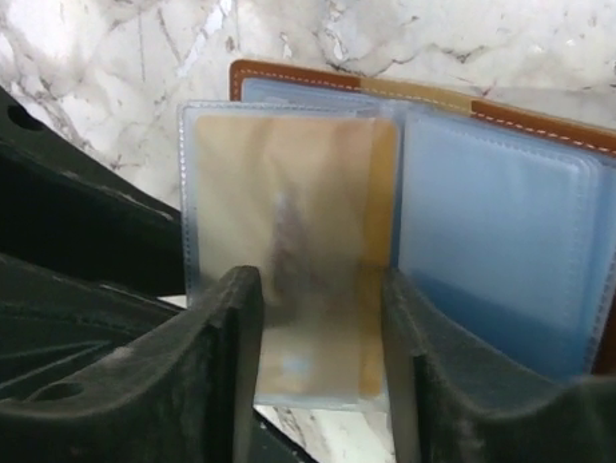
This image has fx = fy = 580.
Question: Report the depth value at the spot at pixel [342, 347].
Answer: 16 cm

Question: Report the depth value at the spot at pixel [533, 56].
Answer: 13 cm

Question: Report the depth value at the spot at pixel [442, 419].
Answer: 6 cm

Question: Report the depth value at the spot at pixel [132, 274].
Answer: 18 cm

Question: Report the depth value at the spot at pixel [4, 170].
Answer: 15 cm

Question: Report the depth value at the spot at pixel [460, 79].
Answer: 14 cm

